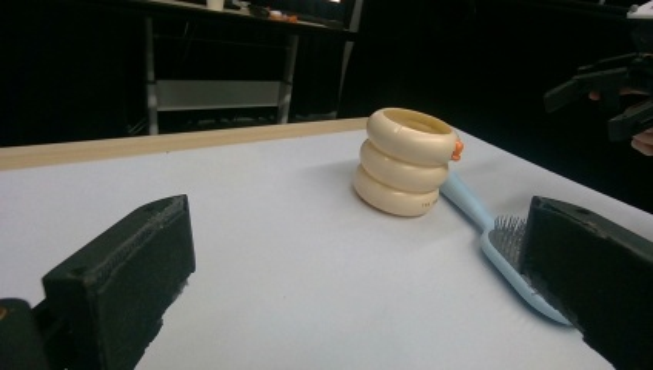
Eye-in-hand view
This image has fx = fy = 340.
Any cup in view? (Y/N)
Y
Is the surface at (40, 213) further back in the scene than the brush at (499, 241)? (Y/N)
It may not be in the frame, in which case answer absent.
N
